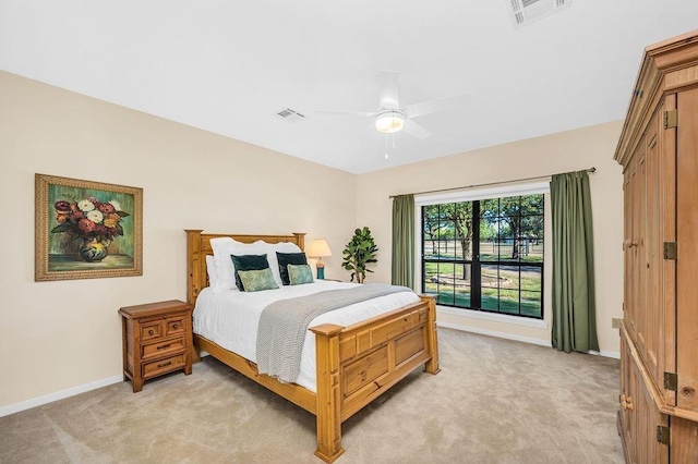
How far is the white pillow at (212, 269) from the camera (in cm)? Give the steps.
Endpoints: (209, 255), (213, 288)
Physical span: about 39.0 cm
Span in pixels = sqrt((213 - 209)^2 + (288 - 255)^2) = 33 px
Focal length: about 300 px
Depth = focal length * physical span / span in pixels = 300 * 39.0 / 33 = 354.5 cm
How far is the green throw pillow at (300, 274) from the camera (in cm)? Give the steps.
Endpoints: (288, 274), (313, 274)
Physical span: about 30.7 cm
Span in pixels = 313 - 288 = 25 px
Depth = focal length * physical span / span in pixels = 300 * 30.7 / 25 = 368.4 cm
